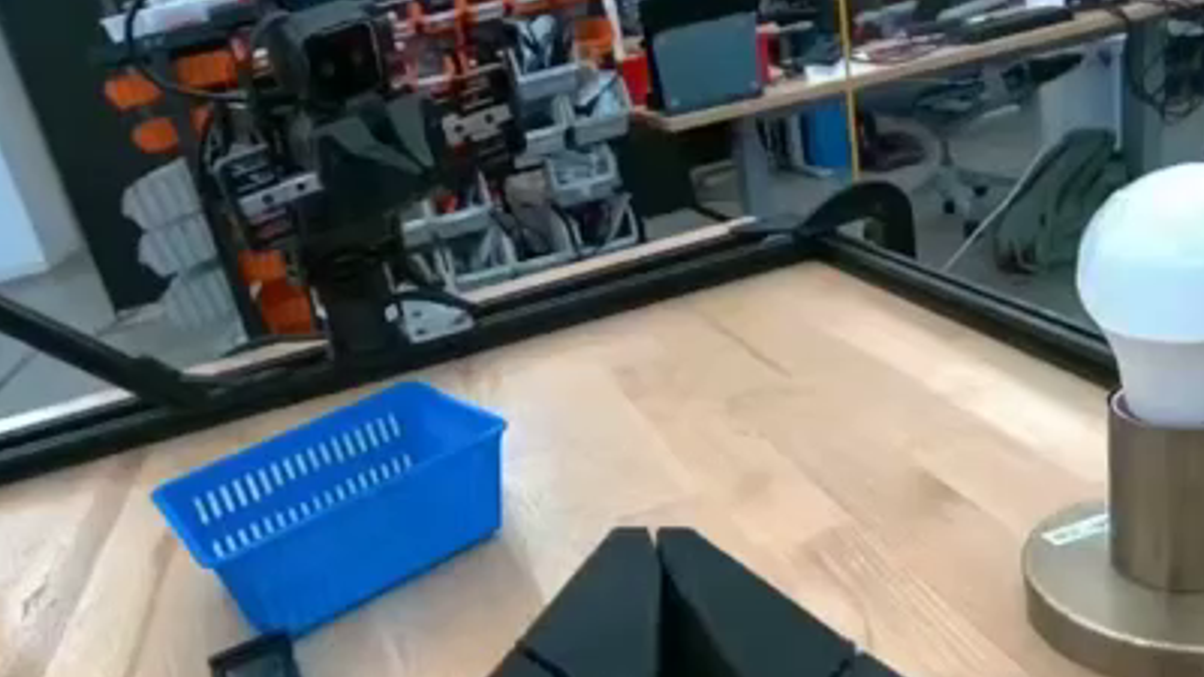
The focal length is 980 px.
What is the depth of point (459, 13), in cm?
210.7
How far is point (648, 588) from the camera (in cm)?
8.7
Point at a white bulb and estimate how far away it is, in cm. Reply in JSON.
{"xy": [1196, 239], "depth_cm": 27.0}
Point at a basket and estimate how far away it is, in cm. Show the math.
Location: (359, 497)
Edges: (211, 568), (497, 441)
Span in the image = √((497 - 211)² + (568 - 441)²) = 313 px
Real span ≈ 13.8 cm
Depth = focal length × real span / span in the image = 980 × 13.8 / 313 = 43.2 cm
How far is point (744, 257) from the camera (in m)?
0.78
